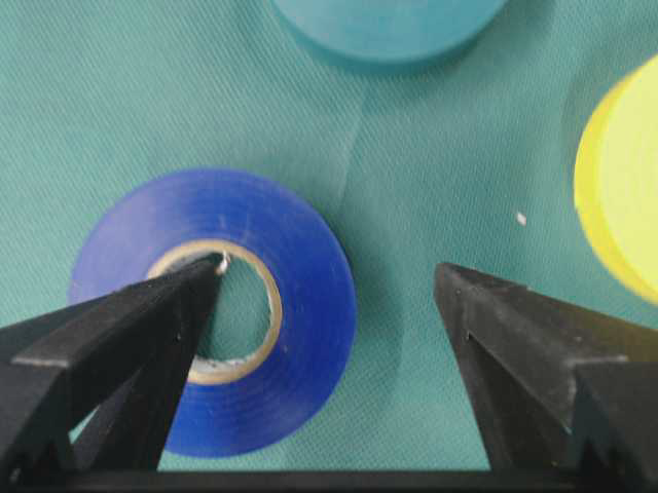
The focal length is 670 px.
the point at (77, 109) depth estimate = 0.190 m.
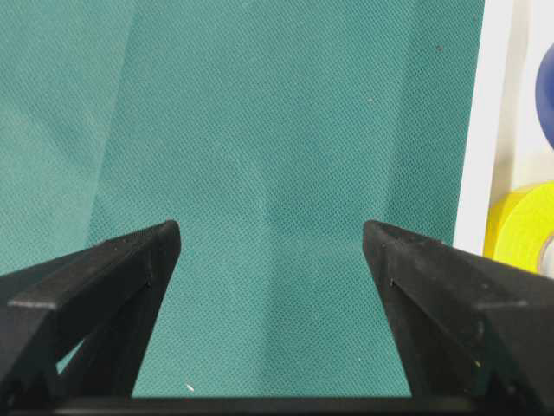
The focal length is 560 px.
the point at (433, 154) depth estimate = 0.241 m.
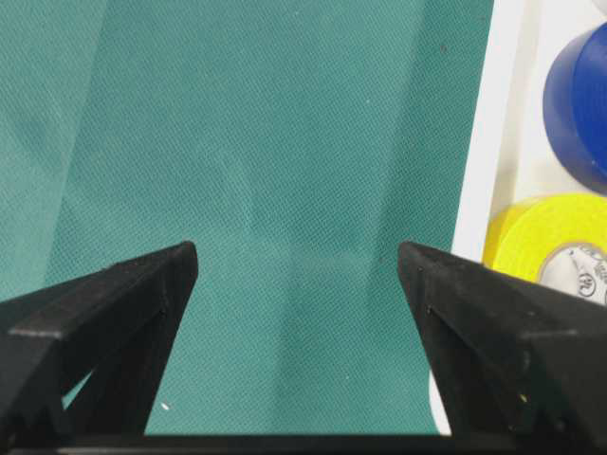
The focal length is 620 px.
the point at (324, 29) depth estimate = 0.238 m.
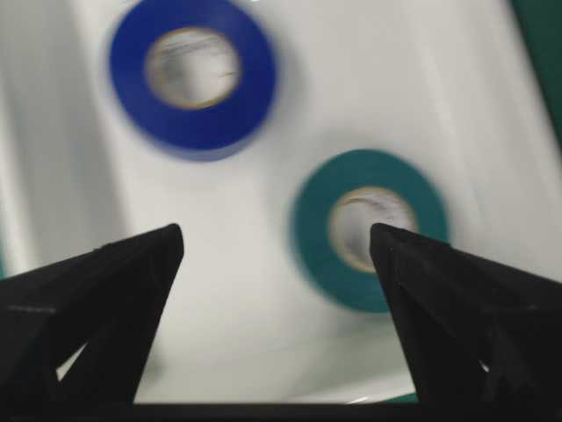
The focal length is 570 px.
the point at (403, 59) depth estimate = 0.278 m.
